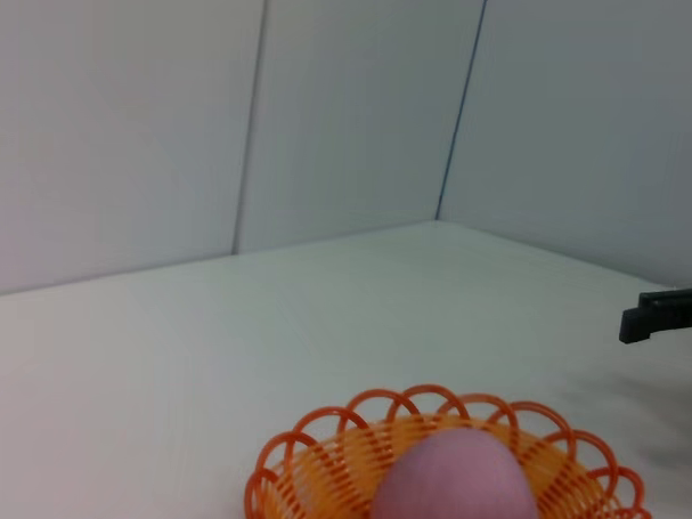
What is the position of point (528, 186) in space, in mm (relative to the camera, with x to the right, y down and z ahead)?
(216, -86, 828)

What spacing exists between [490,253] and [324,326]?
1.118ft

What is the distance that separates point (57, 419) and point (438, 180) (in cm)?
60.8

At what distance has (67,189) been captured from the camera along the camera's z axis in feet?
1.497

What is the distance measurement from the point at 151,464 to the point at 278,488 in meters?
0.071

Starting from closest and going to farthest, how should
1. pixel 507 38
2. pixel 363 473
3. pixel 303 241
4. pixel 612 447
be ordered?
pixel 363 473 < pixel 612 447 < pixel 303 241 < pixel 507 38

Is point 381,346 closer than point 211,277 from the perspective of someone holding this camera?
Yes

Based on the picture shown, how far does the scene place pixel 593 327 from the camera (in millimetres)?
589

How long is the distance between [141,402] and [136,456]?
47 millimetres

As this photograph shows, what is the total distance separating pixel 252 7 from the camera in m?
0.527

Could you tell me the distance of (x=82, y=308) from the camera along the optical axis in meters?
0.445

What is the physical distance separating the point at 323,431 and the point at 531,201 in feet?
1.805

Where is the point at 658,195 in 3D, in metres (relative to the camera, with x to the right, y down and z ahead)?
(0.335, -0.069, 0.757)

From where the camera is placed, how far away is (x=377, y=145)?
2.364ft

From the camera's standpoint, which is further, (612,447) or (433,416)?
(612,447)

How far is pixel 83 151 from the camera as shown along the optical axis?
45.5cm

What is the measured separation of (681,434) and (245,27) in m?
0.408

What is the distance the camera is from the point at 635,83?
752mm

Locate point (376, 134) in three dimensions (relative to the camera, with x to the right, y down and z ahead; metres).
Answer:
(0.031, -0.129, 0.712)

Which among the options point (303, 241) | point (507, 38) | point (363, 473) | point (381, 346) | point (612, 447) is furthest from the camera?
point (507, 38)

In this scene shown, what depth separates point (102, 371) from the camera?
0.374 meters

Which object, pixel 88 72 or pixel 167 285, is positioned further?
pixel 167 285

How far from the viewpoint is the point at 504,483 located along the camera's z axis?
24.5 cm
